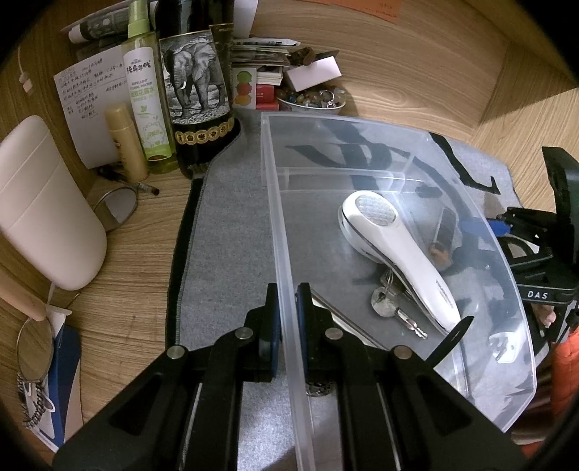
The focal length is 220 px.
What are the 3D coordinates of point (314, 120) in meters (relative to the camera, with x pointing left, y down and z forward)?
(-0.019, -0.092, 0.162)

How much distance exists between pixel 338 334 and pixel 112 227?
9.38 inches

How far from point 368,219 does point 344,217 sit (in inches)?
0.71

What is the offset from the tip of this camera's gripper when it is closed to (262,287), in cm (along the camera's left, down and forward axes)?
(2.0, 0.3, 2.5)

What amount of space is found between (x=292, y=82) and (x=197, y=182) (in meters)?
0.182

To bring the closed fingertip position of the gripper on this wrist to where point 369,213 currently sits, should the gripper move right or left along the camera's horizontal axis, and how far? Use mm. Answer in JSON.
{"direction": "right", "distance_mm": 58}

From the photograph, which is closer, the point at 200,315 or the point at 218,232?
the point at 200,315

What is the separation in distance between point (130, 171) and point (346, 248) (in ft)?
0.838

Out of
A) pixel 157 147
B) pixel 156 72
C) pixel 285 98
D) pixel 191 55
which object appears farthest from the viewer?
pixel 285 98

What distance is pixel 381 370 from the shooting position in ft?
0.200

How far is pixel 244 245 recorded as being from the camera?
6.85 inches

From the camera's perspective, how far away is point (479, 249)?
12.5 centimetres

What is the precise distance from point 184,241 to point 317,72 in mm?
266

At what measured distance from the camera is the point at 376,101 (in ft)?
1.138

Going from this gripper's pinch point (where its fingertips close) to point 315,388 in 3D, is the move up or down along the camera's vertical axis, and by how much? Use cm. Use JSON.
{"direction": "down", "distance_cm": 6.1}

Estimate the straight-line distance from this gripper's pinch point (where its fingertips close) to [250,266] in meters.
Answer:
0.046

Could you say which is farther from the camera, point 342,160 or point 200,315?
point 342,160

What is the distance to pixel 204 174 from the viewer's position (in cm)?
21.4

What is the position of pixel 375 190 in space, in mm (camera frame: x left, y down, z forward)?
(-93, -49, 229)

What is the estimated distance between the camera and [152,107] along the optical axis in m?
0.165

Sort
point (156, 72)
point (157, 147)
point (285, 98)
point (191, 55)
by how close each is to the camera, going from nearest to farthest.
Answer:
point (191, 55)
point (156, 72)
point (157, 147)
point (285, 98)

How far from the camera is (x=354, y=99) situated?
1.124 feet

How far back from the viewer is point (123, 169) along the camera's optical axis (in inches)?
8.41

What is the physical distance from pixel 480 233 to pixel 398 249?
7.1cm

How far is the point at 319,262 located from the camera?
0.173m

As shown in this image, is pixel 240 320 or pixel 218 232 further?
pixel 218 232

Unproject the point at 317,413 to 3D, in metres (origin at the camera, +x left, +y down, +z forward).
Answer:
(-0.017, 0.114, 0.107)
